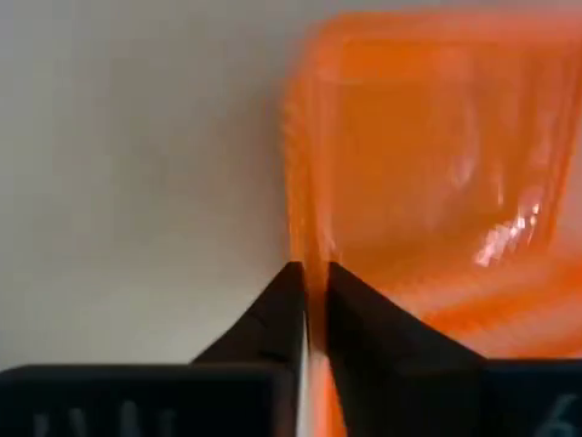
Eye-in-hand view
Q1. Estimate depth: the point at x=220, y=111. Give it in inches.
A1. It's 5.0 inches away.

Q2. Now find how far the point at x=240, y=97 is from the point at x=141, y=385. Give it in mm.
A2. Somewhere around 107 millimeters.

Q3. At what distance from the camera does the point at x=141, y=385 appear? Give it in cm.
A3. About 3.4 centimeters.

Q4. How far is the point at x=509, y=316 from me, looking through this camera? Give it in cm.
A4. Around 18.1 centimeters.

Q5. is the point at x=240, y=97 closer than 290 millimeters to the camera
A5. Yes.

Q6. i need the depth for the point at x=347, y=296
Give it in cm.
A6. I'd estimate 8.3 centimeters.

